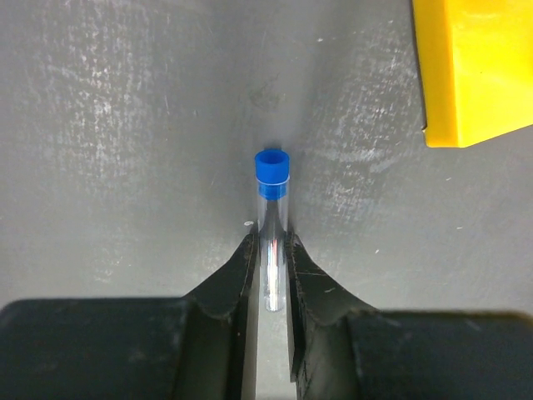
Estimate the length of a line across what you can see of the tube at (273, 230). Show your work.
Real span ≈ 1.2 cm
Edge pixels: (258, 230), (286, 230)
Span in the image = 286 - 258 = 28 px
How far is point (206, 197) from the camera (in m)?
0.137
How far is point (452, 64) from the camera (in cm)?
10.0
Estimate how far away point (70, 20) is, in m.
0.102
